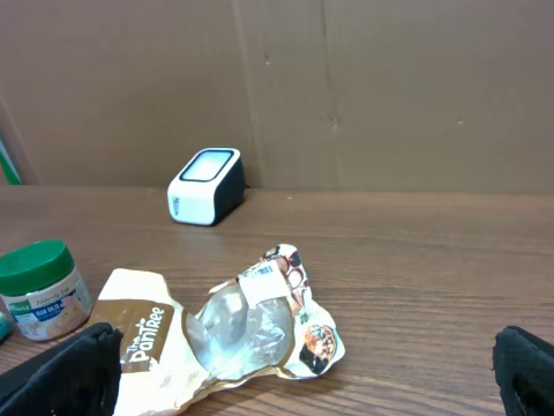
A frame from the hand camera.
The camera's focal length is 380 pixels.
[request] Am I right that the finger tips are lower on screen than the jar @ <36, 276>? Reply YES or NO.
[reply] YES.
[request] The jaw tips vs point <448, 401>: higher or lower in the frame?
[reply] Higher.
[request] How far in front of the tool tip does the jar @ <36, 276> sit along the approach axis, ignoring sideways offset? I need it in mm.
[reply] About 219 mm.
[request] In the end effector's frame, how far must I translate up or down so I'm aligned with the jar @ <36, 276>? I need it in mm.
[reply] Down 136 mm.
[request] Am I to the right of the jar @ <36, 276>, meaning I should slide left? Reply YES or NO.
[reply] YES.
